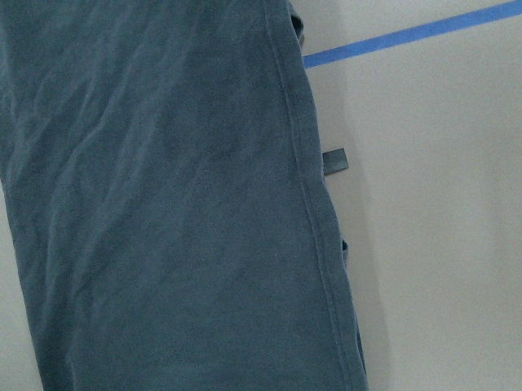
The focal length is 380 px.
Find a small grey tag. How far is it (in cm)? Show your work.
Pixel: (334, 160)
Edge pixels: (324, 164), (347, 158)
Span in pixels = sqrt((347 - 324)^2 + (164 - 158)^2) = 24 px
Actual span ≈ 1.8 cm
Depth = focal length * actual span / span in pixels = 380 * 1.8 / 24 = 28.5 cm
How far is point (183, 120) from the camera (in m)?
0.332
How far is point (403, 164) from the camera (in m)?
0.282
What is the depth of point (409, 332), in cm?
28.9
